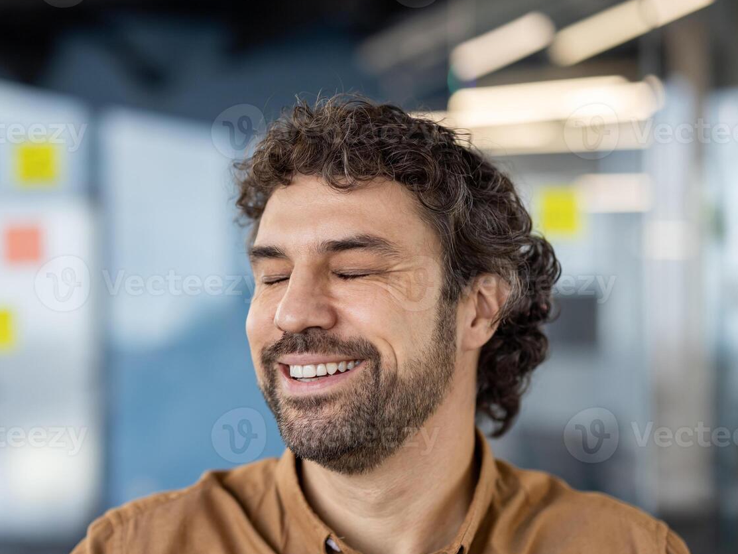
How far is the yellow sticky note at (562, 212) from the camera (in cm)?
283.2
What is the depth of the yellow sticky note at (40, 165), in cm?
294.1
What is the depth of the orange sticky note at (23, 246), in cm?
294.1
